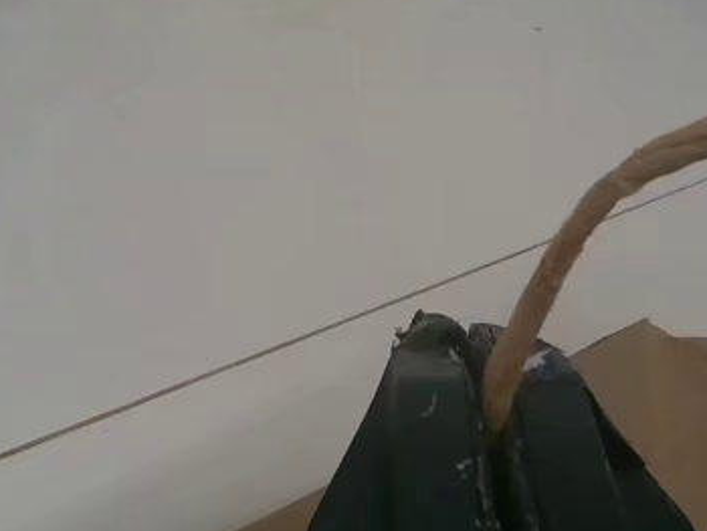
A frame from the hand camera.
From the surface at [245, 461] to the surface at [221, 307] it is 6.3 cm.
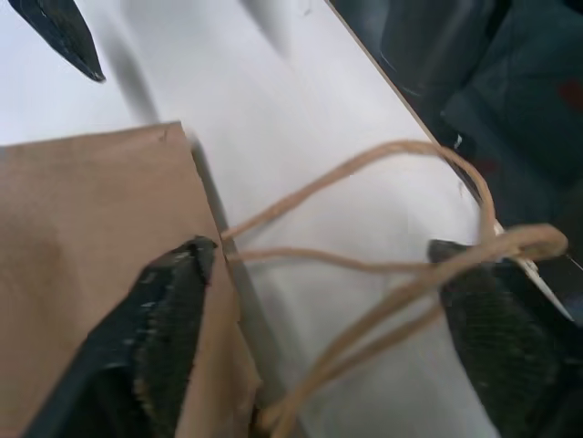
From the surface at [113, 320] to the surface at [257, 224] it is 9.9 cm.
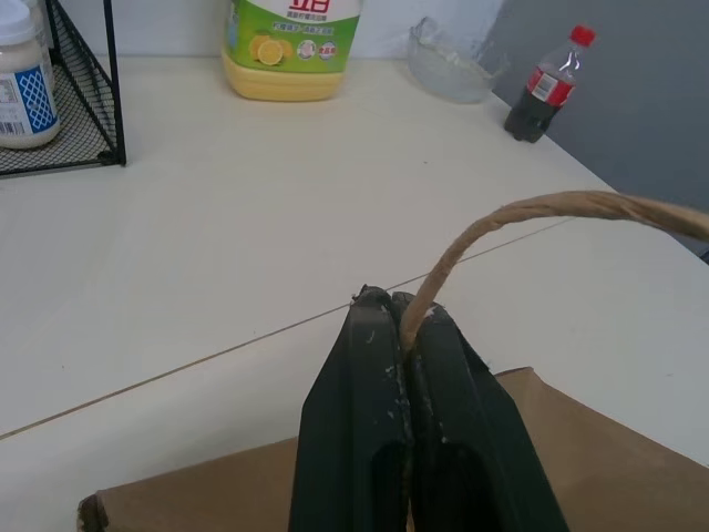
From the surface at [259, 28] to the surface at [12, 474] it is 43.3 cm.
